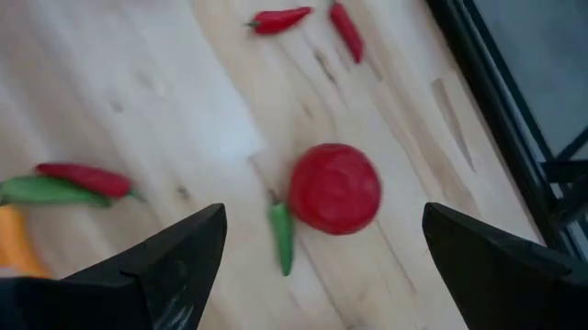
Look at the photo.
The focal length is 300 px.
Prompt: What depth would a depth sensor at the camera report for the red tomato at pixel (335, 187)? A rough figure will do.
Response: 196 millimeters.

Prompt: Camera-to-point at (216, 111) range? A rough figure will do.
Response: 226 millimeters.

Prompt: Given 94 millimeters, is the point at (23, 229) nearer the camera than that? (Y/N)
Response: N.

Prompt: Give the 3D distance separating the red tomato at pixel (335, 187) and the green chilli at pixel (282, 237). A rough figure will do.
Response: 64 millimeters.

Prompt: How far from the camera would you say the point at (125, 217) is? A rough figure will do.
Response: 199 millimeters.

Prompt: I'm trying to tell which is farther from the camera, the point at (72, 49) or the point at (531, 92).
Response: The point at (531, 92).

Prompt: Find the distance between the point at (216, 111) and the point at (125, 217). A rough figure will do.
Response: 97 millimeters.

